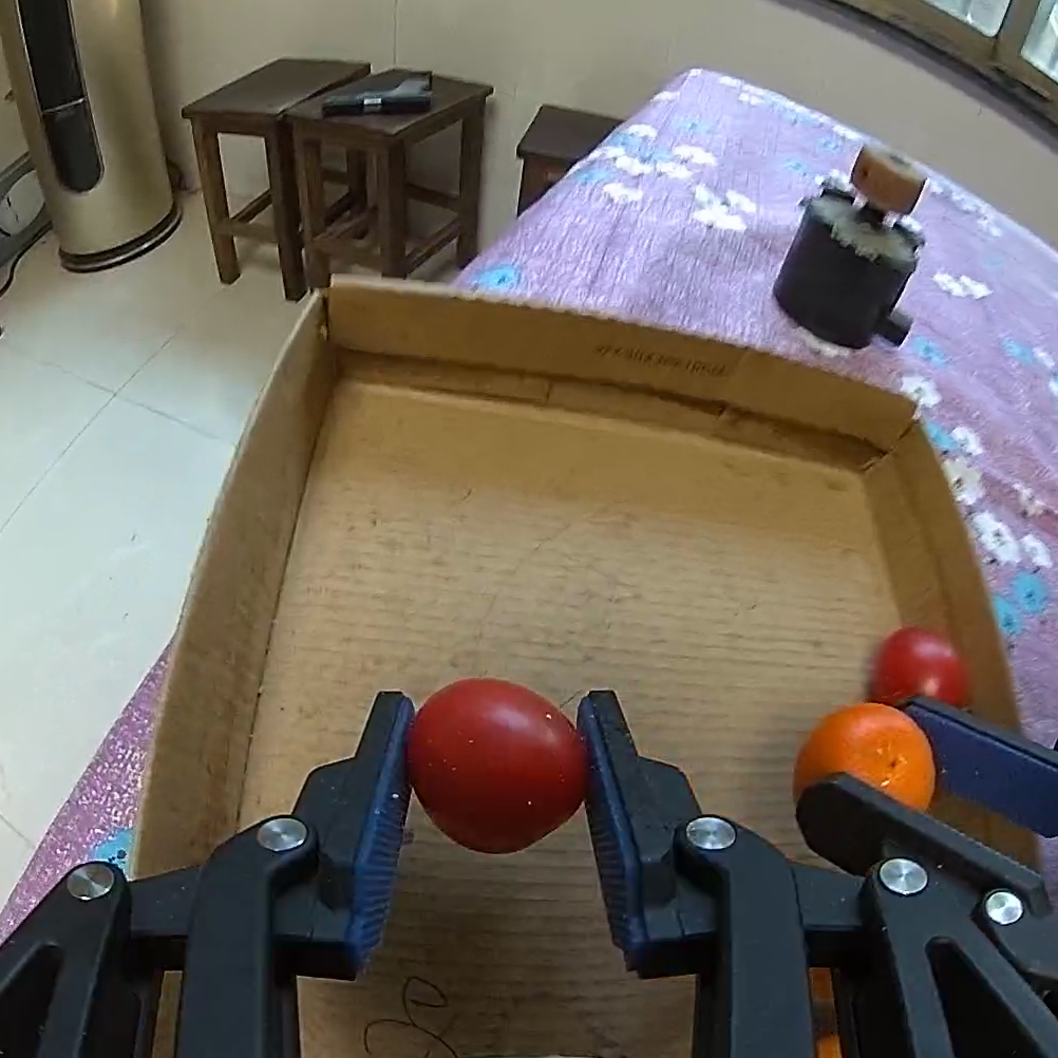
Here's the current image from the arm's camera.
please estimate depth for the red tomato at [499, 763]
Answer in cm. 9.9 cm.
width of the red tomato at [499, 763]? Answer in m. 0.028 m.
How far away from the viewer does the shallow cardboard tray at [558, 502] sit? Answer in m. 0.186 m.
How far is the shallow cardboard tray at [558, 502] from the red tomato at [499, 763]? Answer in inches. 3.9 in.
